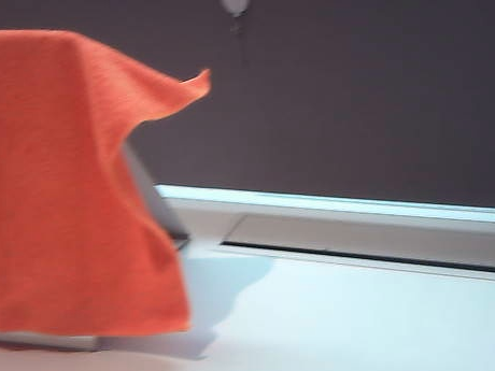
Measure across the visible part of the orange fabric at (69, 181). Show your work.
Actual size ≈ 21.3 cm
Edge pixels: (66, 334), (73, 34)
Size in the image = √((73 - 66)² + (334 - 34)²) = 300 px
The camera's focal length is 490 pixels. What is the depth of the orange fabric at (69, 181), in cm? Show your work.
Distance = focal length × actual size / size in the image = 490 × 21.3 / 300 = 34.8 cm
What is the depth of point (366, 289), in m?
0.464
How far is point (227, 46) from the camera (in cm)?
57.4
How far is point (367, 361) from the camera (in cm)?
36.9
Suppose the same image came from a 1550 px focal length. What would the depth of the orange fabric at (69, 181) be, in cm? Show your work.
Distance = focal length × actual size / size in the image = 1550 × 21.3 / 300 = 110.0 cm
